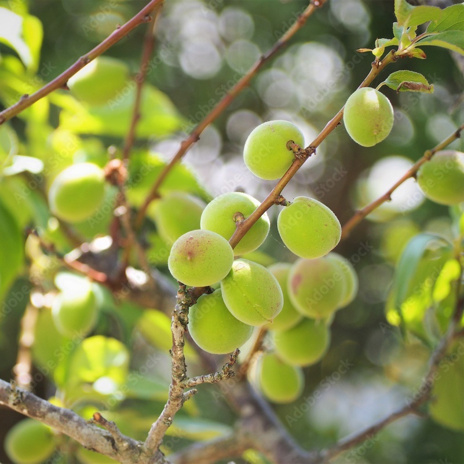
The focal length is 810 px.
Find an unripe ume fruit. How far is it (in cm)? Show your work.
Position in the image: (251, 293)
Edge pixels: (233, 263), (270, 320)
Span in the image = sqrt((270 - 233)**2 + (320 - 263)**2) = 68 px
True span ~ 3.1 cm
Depth = focal length * true span / span in the image = 810 * 3.1 / 68 = 36.9 cm
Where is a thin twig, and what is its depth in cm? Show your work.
Position in the image: (303, 157)
Edge pixels: (230, 244), (392, 51)
Span in the image = sqrt((392 - 230)**2 + (244 - 51)**2) = 252 px
True span ~ 11.3 cm
Depth = focal length * true span / span in the image = 810 * 11.3 / 252 = 36.3 cm
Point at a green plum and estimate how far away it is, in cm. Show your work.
Position in the image: (229, 218)
Edge pixels: (208, 203), (265, 238)
Span in the image = sqrt((265 - 208)**2 + (238 - 203)**2) = 67 px
True span ~ 3.2 cm
Depth = focal length * true span / span in the image = 810 * 3.2 / 67 = 38.7 cm
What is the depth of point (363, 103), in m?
0.360
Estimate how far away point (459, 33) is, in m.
0.377
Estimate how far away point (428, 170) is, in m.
0.463
